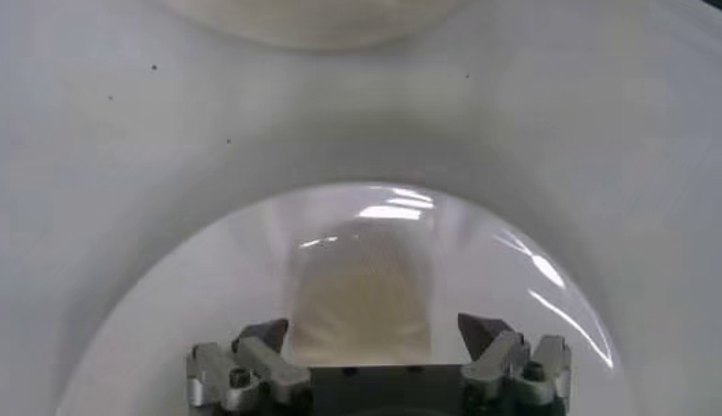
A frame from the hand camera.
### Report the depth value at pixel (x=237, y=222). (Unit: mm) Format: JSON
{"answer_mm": 240}

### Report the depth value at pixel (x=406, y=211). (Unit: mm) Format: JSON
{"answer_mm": 257}

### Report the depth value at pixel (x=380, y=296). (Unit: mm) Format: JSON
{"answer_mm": 257}

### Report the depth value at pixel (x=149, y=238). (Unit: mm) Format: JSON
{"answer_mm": 253}

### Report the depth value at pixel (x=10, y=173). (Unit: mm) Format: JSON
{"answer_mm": 247}

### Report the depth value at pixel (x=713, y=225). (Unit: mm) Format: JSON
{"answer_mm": 307}

